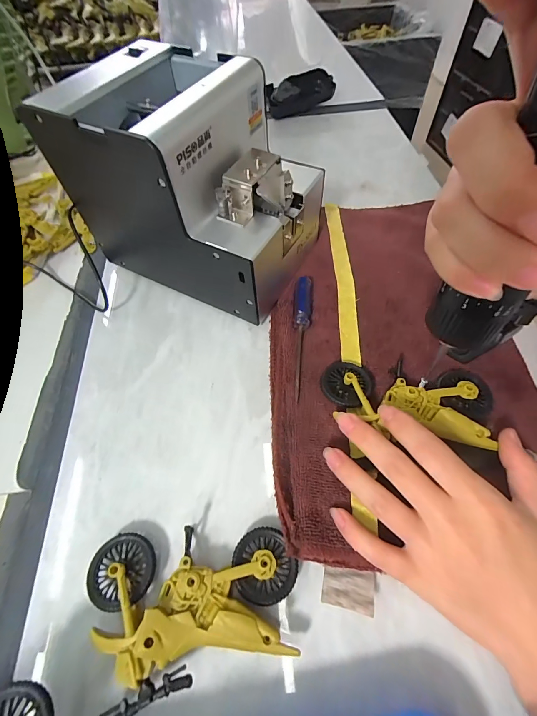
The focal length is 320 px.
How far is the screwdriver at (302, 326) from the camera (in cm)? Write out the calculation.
Edges: (299, 278), (298, 401)
True size across the line of sight ≈ 10.3 cm
Size in the image = √((299 - 298)² + (401 - 278)²) = 123 px
Distance = focal length · true size / size in the image = 320 · 10.3 / 123 = 26.8 cm
